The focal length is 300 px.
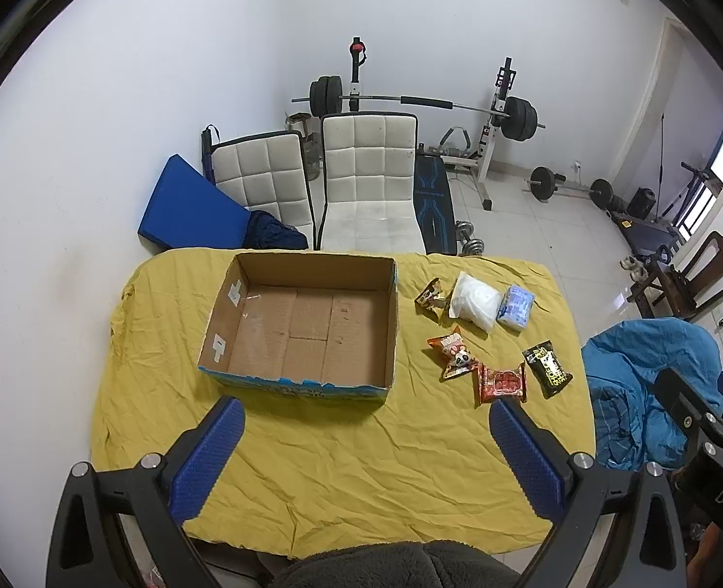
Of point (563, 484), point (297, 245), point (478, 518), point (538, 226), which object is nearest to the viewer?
point (563, 484)

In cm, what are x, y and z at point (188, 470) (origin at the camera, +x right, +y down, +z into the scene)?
(-5.6, 5.5, 6.9)

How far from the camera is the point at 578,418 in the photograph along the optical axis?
429 mm

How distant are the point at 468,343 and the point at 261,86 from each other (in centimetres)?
171.8

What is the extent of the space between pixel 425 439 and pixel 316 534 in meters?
0.25

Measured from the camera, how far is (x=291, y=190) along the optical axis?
1.08 m

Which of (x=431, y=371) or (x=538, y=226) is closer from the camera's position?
(x=431, y=371)

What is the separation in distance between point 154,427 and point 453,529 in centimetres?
58.6

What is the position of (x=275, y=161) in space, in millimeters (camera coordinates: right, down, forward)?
(-324, -499, 987)

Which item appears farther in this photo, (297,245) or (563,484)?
(297,245)

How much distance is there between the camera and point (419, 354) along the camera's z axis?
0.54 meters

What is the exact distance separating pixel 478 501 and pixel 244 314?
57.7 centimetres

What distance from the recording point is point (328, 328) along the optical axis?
564mm

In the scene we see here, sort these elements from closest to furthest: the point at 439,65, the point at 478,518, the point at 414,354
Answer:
the point at 478,518 < the point at 414,354 < the point at 439,65

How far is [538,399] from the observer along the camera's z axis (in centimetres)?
46.4

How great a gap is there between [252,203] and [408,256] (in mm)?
762

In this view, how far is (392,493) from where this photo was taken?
39.5 cm

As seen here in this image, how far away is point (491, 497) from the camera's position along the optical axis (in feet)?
1.24

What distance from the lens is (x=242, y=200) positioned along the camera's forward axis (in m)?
1.08

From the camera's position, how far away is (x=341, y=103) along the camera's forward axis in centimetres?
165.8

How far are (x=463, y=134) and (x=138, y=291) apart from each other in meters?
2.25

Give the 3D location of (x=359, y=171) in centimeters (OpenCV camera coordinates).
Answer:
(-1.2, -52.5, 117.9)

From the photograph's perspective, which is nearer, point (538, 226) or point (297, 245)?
point (297, 245)
